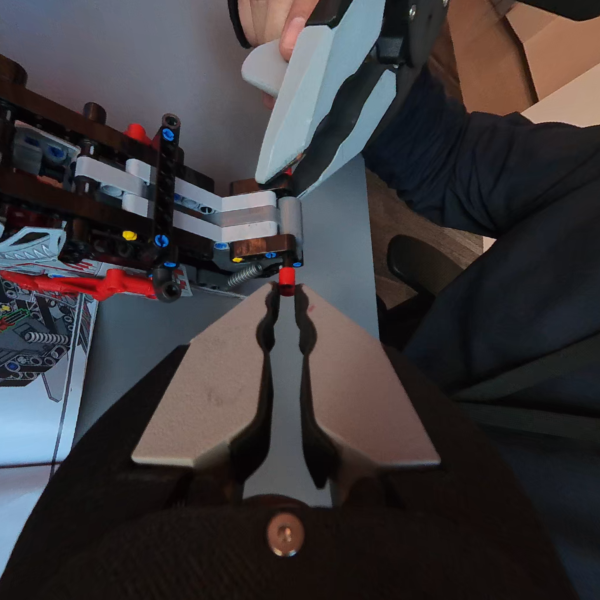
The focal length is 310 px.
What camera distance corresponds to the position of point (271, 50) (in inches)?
6.45

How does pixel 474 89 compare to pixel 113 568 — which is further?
pixel 474 89

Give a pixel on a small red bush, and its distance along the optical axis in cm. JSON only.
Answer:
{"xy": [286, 278], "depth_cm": 14.2}

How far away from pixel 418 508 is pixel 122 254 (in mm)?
122

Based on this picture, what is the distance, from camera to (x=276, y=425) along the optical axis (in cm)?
21.1

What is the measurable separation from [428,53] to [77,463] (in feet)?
0.837

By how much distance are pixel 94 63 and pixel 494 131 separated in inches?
14.09

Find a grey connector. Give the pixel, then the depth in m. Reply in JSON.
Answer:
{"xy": [290, 217], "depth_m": 0.152}

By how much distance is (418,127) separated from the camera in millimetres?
327

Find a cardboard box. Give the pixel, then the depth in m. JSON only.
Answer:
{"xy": [520, 44], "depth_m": 4.413}

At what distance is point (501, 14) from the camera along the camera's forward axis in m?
4.345

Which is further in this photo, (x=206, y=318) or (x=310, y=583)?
(x=206, y=318)

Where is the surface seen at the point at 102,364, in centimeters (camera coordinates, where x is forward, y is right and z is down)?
(16.0, -10.5, 3.4)

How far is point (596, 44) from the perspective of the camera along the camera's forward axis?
3.611m

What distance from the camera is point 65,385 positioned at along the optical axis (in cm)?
13.6

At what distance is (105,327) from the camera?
0.165 metres

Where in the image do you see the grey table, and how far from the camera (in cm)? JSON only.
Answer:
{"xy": [157, 44], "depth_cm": 24.2}

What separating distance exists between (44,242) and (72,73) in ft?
0.517

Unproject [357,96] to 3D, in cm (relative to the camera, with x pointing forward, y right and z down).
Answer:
(17.3, 3.0, -10.6)

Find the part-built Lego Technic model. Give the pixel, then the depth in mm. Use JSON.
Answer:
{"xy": [117, 205], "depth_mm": 122}

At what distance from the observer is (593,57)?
3.587m

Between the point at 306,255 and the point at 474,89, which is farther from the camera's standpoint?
the point at 474,89
